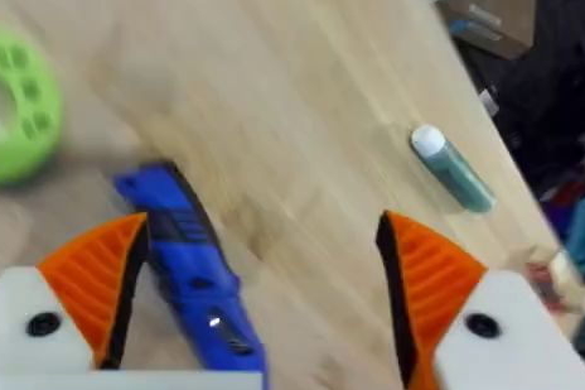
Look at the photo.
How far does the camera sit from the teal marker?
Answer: 47.6 centimetres
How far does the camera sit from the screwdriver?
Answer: 32.3 centimetres
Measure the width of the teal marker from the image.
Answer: 3.4 centimetres
